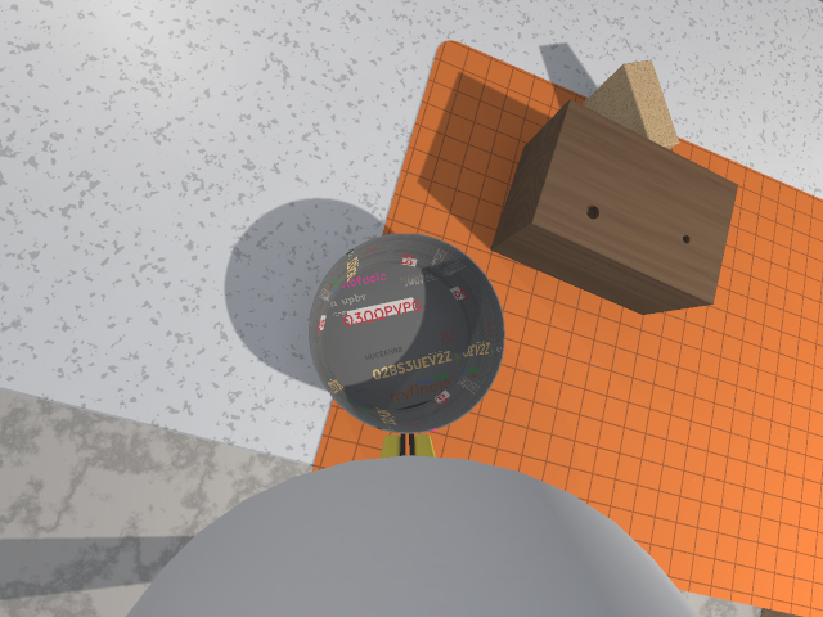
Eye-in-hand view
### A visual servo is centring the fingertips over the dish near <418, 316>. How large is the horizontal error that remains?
0.062 metres

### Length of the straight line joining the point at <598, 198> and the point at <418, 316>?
0.171 metres

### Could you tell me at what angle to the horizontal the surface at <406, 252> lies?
77°

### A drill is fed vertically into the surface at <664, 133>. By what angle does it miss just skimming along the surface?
90°

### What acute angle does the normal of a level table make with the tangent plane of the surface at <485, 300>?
8°

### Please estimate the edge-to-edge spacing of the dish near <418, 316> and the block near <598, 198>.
0.047 metres

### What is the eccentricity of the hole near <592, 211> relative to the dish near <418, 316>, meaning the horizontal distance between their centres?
0.168 metres

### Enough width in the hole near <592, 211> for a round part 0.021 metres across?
no

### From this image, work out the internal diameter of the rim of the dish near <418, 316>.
0.142 metres

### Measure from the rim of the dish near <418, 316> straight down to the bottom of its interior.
0.053 metres

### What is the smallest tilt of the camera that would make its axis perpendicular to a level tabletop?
15°

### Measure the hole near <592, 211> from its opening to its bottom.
0.006 metres

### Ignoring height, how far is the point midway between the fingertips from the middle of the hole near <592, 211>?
0.228 metres

